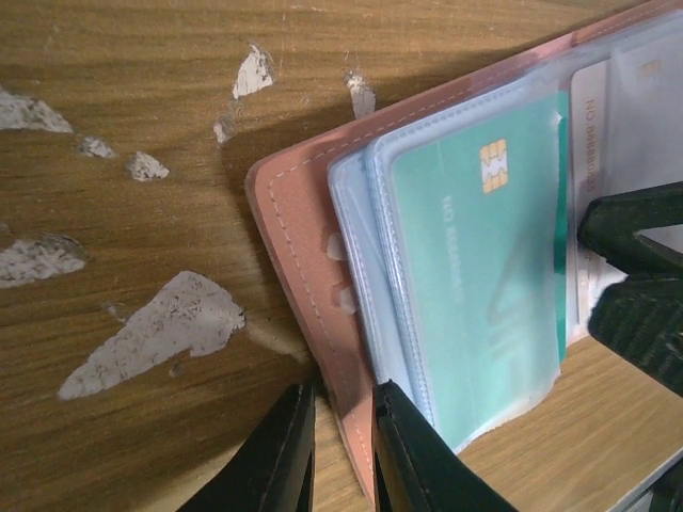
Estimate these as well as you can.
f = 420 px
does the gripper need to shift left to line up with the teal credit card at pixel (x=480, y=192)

no

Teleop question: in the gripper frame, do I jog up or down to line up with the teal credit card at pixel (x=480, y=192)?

up

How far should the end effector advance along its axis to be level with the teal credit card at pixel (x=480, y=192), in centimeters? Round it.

about 2 centimeters

